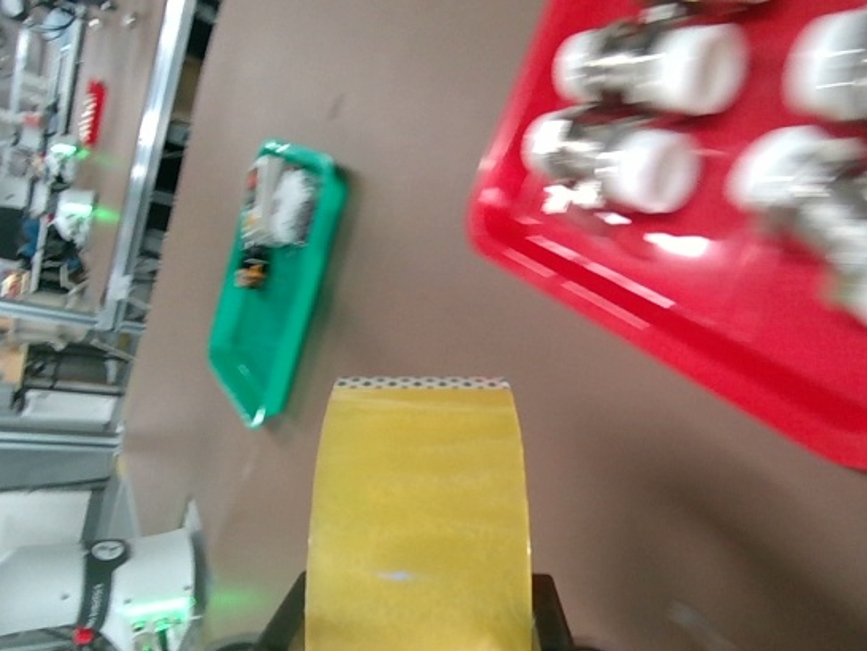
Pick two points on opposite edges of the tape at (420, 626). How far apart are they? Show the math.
Physical span: about 4.8 cm
Edge pixels: (308, 570), (529, 570)
Apparent span = 529 - 308 = 221 px
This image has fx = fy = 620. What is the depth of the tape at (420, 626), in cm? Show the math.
Distance = focal length * physical span / apparent span = 620 * 4.8 / 221 = 13.5 cm
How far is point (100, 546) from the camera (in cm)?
87.0
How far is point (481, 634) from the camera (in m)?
0.130
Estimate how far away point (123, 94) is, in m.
2.143
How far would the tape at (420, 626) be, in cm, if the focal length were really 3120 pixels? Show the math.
Distance = focal length * physical span / apparent span = 3120 * 4.8 / 221 = 67.8 cm
